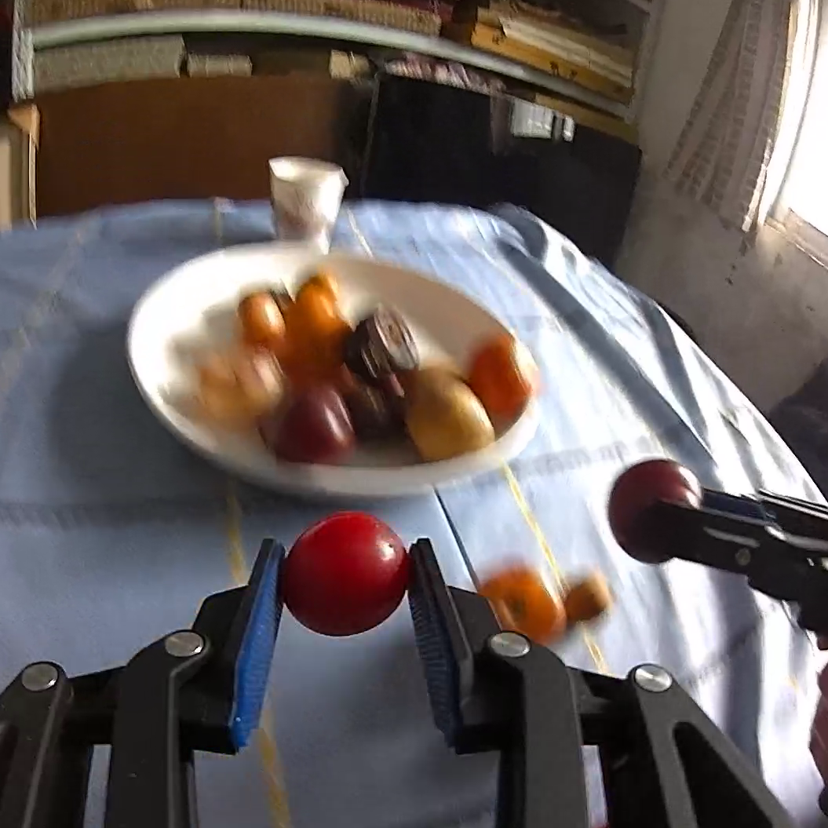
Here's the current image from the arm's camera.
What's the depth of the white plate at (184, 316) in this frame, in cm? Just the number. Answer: 31.0
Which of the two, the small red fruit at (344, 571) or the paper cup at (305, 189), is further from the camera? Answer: paper cup
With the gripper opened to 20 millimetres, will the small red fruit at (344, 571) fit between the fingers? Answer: nope
